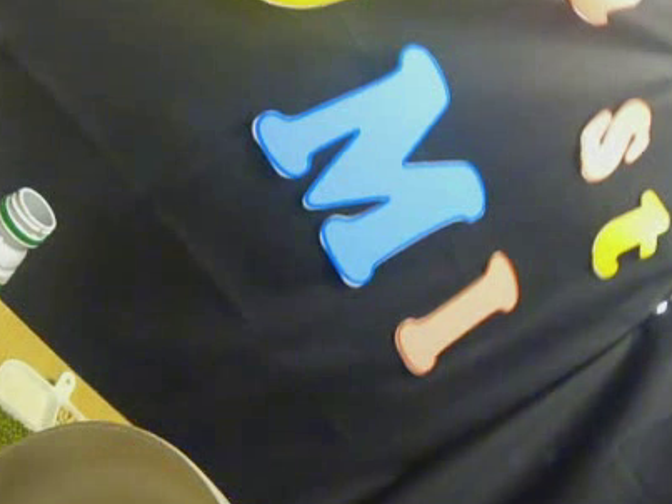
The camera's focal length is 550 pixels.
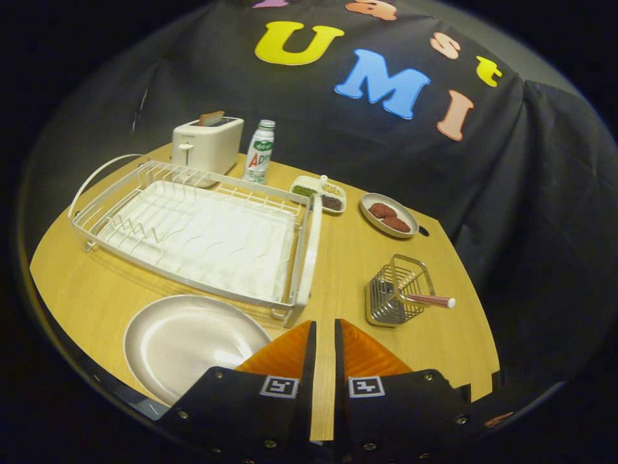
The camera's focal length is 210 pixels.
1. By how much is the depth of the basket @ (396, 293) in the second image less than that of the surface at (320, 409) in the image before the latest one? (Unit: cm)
72.5 centimeters.
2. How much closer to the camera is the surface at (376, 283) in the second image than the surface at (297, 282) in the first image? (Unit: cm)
53.2 centimeters.
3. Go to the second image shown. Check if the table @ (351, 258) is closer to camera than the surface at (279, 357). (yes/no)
No.
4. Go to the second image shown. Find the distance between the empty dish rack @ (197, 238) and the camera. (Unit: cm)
32.5 centimeters.
